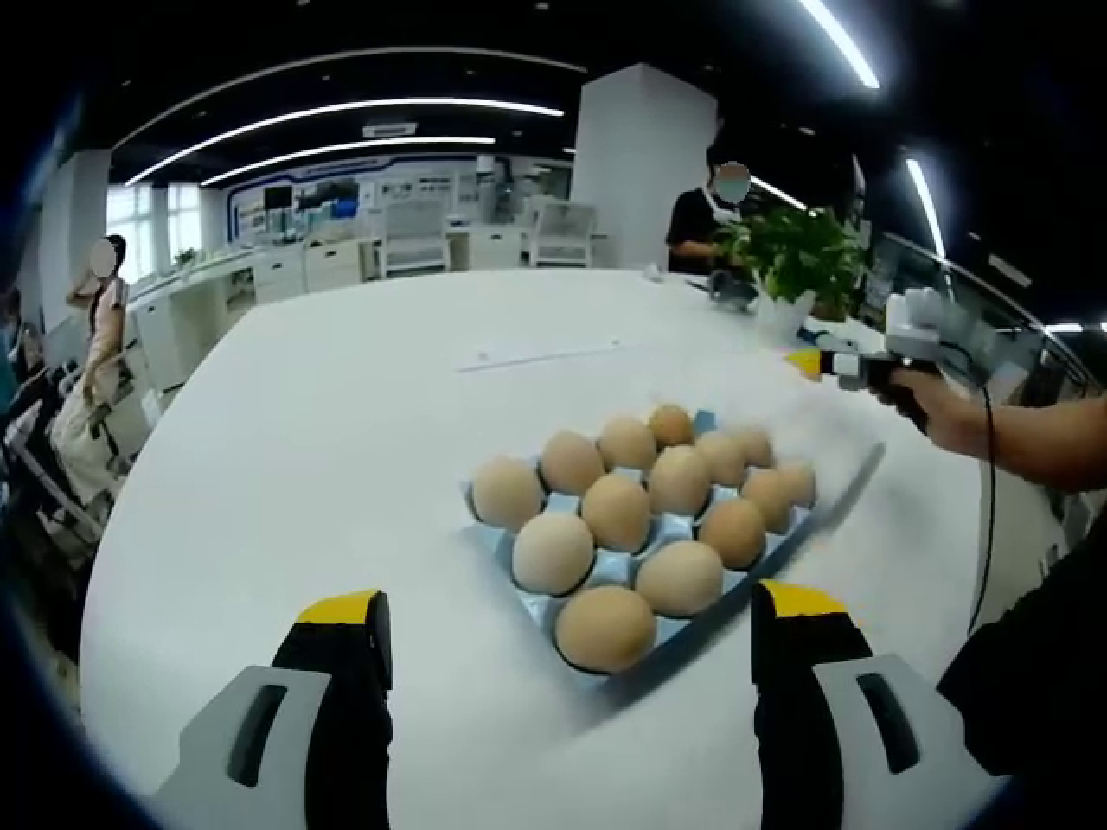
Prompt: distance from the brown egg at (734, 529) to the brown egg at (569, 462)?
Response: approx. 10.6 cm

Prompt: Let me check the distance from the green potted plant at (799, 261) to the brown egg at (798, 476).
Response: approx. 60.9 cm

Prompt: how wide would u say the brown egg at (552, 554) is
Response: approx. 4.0 cm

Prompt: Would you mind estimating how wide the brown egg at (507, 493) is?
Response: approx. 4.1 cm

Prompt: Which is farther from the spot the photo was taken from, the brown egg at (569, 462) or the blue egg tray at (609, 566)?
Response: the brown egg

